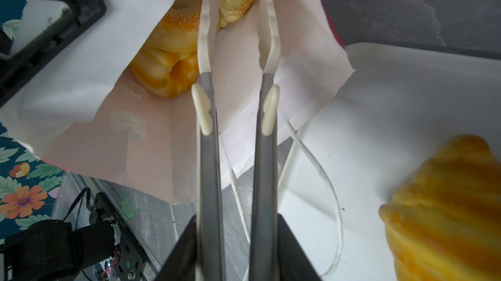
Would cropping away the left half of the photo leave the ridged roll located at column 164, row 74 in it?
no
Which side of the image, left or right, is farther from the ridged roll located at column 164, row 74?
right
